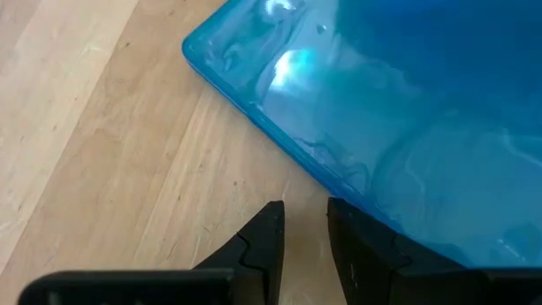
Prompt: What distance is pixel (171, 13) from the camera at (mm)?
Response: Depth: 133mm.

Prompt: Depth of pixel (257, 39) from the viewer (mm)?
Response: Its depth is about 120mm.

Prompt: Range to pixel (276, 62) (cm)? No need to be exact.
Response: It's about 12cm away.

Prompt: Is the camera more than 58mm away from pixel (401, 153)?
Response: yes

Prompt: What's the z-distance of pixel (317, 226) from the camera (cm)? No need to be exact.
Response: The depth is 11cm.

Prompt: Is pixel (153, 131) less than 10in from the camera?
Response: yes

